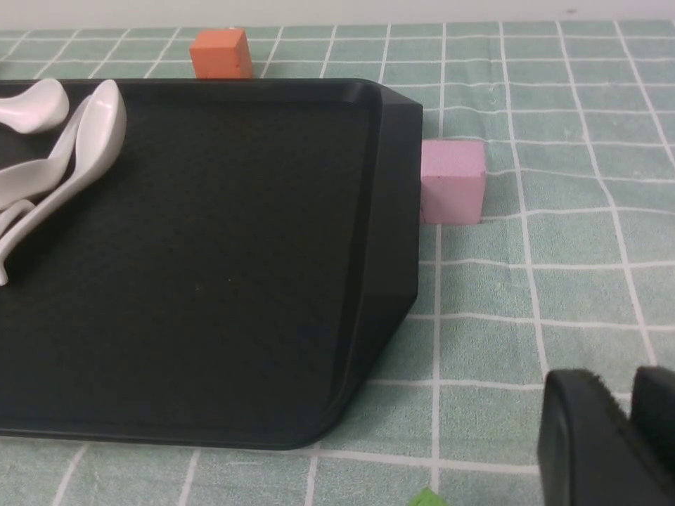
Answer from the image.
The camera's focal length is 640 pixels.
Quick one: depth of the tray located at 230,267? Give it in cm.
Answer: 34.7 centimeters.
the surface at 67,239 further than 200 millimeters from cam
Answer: Yes.
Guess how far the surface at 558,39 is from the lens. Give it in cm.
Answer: 52.3 centimeters.
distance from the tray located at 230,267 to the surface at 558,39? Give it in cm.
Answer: 34.9 centimeters.
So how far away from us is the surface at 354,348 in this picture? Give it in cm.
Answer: 27.4 centimeters.
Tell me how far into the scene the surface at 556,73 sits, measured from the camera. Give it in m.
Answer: 0.483 meters.
